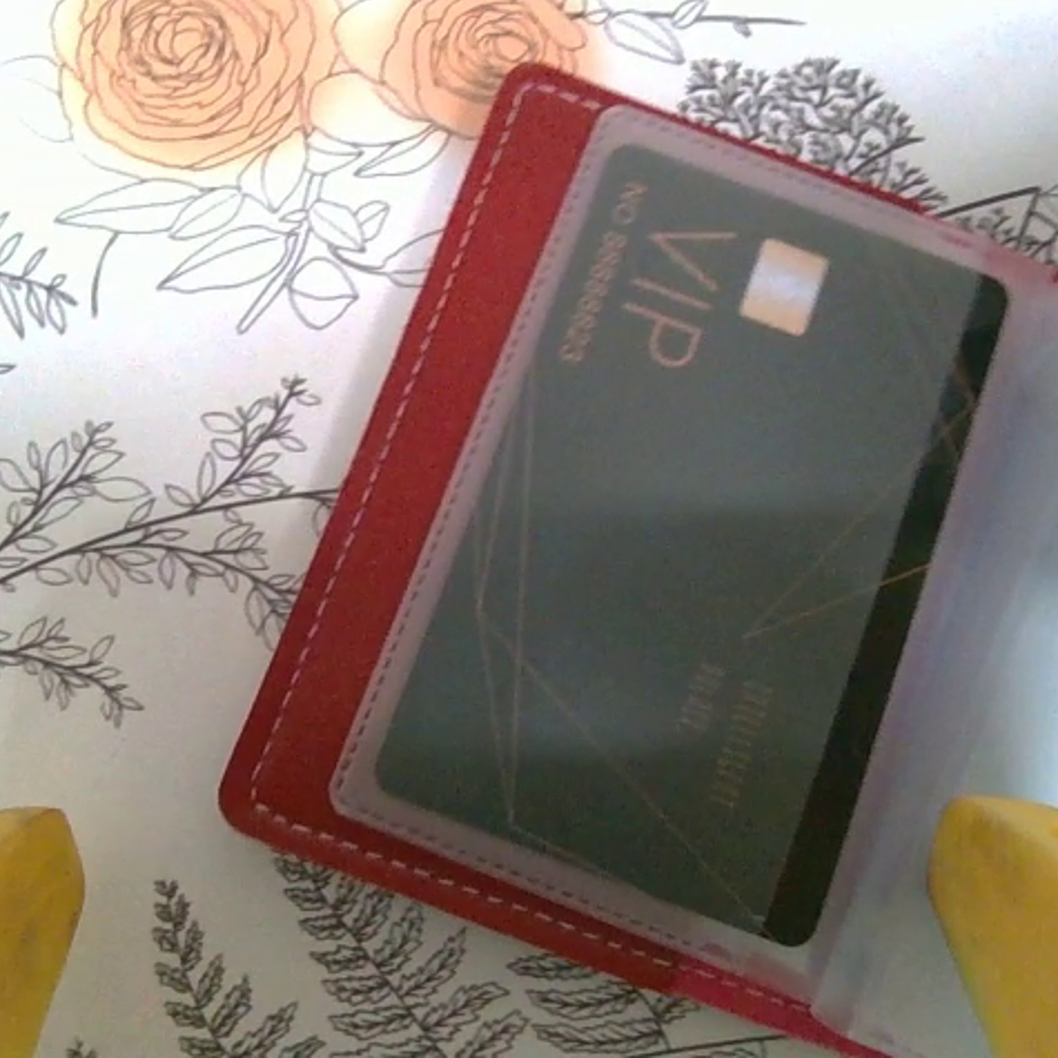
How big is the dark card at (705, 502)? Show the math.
Actual span ≈ 8.6 cm
Edge pixels: (587, 867), (801, 206)
Span in the image = √((801 - 587)² + (867 - 206)²) = 695 px
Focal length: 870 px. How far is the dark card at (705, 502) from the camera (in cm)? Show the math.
Distance = focal length × actual span / span in the image = 870 × 8.6 / 695 = 10.8 cm
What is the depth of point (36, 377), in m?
0.114
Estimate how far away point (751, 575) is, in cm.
10.3
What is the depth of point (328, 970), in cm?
10.5
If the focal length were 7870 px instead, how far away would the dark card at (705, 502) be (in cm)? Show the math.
Distance = focal length × actual span / span in the image = 7870 × 8.6 / 695 = 97.4 cm
